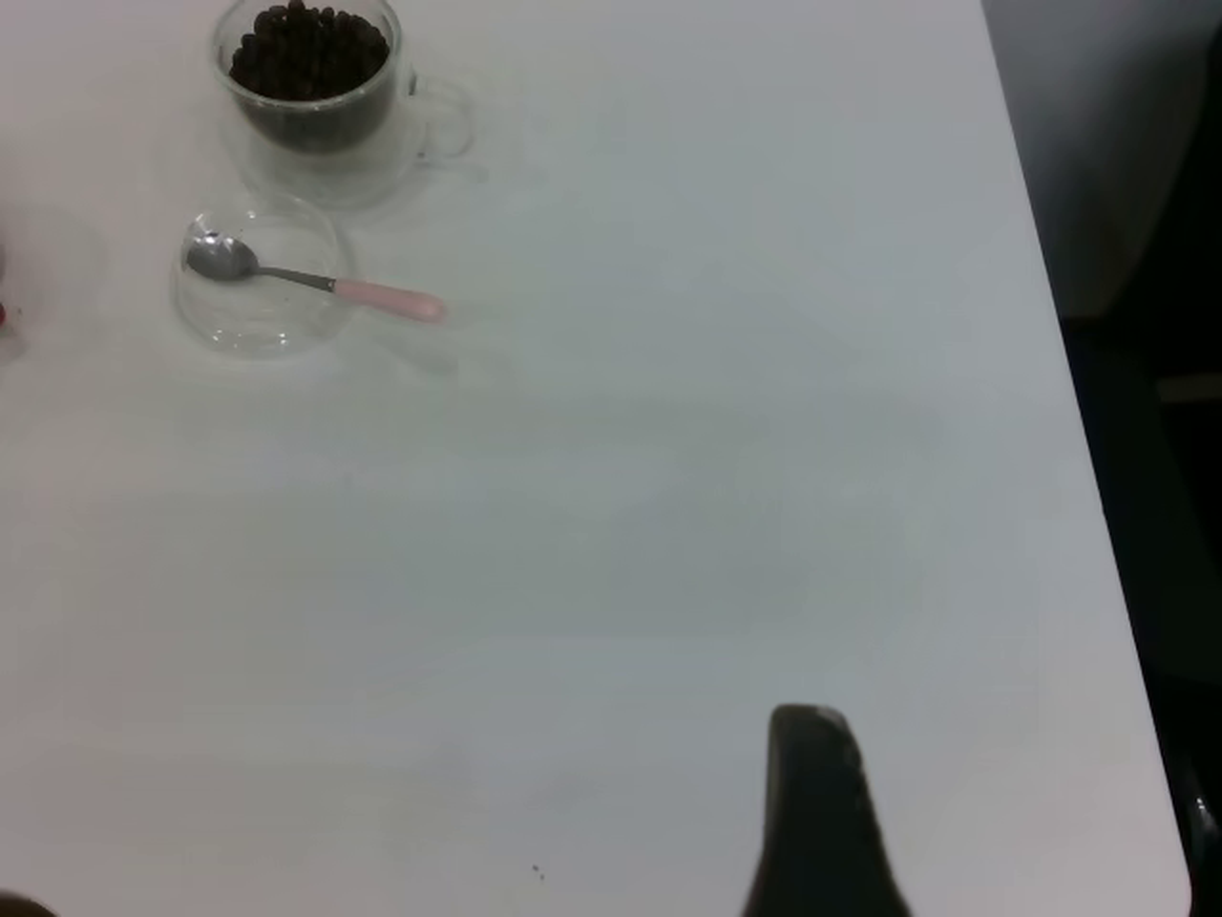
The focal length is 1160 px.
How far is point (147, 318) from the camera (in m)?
0.54
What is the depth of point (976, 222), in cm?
59.2
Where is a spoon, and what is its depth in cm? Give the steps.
Position in the image: (218, 256)
Endpoints: (190, 249), (434, 320)
Span in the image = √((434 − 190)² + (320 − 249)²) = 254 px
Real span ≈ 12.3 cm
Distance = focal length × real span / span in the image = 1160 × 12.3 / 254 = 56.2 cm
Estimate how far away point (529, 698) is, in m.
0.47
